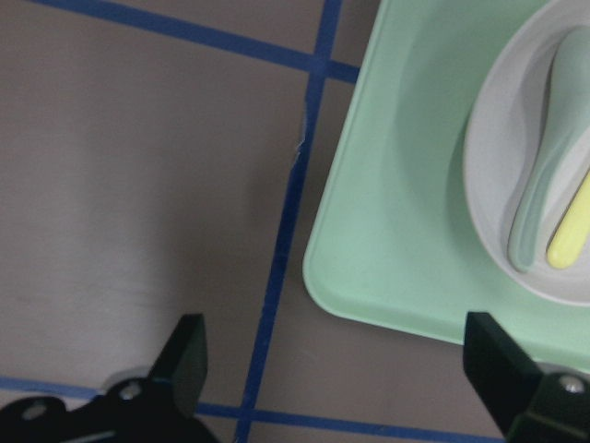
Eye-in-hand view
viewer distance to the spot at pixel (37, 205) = 9.0 in.
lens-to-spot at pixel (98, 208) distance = 9.3 in.
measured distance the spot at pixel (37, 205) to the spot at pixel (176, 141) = 3.2 in.
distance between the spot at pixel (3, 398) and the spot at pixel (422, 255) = 10.3 in.
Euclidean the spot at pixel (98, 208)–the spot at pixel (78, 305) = 2.3 in.
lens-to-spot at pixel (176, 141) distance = 9.1 in.
